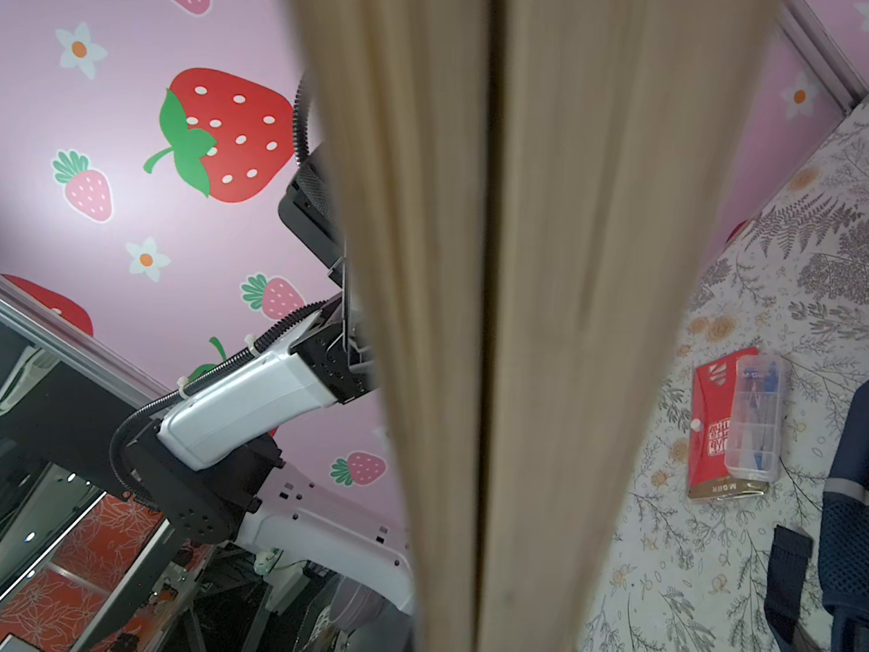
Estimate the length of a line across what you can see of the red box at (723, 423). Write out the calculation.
Real span ~ 15.4 cm
Endpoints: (718, 359), (729, 498)
Span in pixels = sqrt((729 - 718)**2 + (498 - 359)**2) = 139 px
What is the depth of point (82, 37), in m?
0.610
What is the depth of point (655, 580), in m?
0.453
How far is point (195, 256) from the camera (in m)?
0.698
